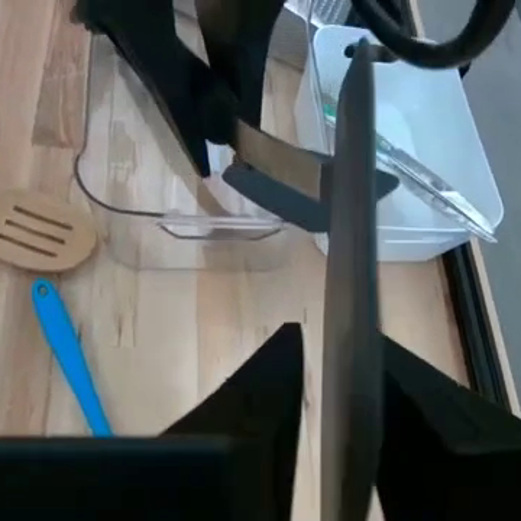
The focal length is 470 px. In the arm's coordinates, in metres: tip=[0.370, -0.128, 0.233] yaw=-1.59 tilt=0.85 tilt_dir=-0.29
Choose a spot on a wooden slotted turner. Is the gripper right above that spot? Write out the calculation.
Wooden slotted turner: pixel (28, 229)
Going straight down, the gripper lands at: (197, 439)
Offset right in the image ≈ -0.135 m
Offset up in the image ≈ 0.140 m
Image right, in the arm's axes = (cos(yaw), sin(yaw)) = (cos(-1.59), sin(-1.59)) = (-0.019, -1.000)
Image up, in the arm's axes = (-sin(yaw), cos(yaw)) = (1.000, -0.019)
Move = offset right · image right + offset up · image up = -0.135 · (-0.019, -1.000) + 0.140 · (1.000, -0.019) = (0.143, 0.132) m
New position = tip + move = (0.370, -0.128) + (0.143, 0.132) = (0.513, 0.004) m
Length of the move = √(0.143² + 0.132²) = 0.195 m
Lined up (within 0.02 m)? 0.195 ≥ 0.02, so no
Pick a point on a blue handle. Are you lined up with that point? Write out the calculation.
Blue handle: pixel (57, 326)
Going straight down, the gripper lands at: (197, 439)
Offset right in the image ≈ -0.100 m
Offset up in the image ≈ 0.068 m
Image right, in the arm's axes = (cos(yaw), sin(yaw)) = (cos(-1.59), sin(-1.59)) = (-0.019, -1.000)
Image up, in the arm's axes = (-sin(yaw), cos(yaw)) = (1.000, -0.019)
Move = offset right · image right + offset up · image up = -0.100 · (-0.019, -1.000) + 0.068 · (1.000, -0.019) = (0.070, 0.099) m
New position = tip + move = (0.370, -0.128) + (0.070, 0.099) = (0.440, -0.029) m
Length of the move = √(0.070² + 0.099²) = 0.121 m
Lined up (within 0.02 m)? 0.121 ≥ 0.02, so no
